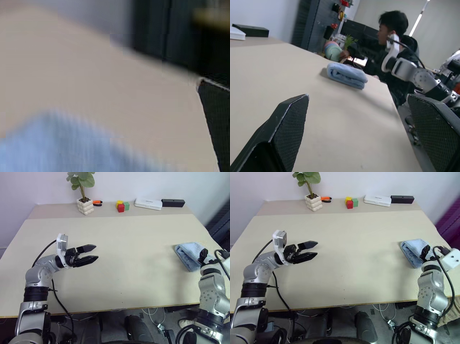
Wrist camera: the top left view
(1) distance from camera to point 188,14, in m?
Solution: Maybe 0.951m.
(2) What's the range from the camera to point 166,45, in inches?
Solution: Approximately 36.8in.
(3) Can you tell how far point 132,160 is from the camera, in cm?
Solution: That's 24.2cm.
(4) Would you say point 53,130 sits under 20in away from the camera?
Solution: Yes
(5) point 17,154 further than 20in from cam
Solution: No
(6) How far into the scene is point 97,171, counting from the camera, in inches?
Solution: The camera is 9.1in from point 97,171.
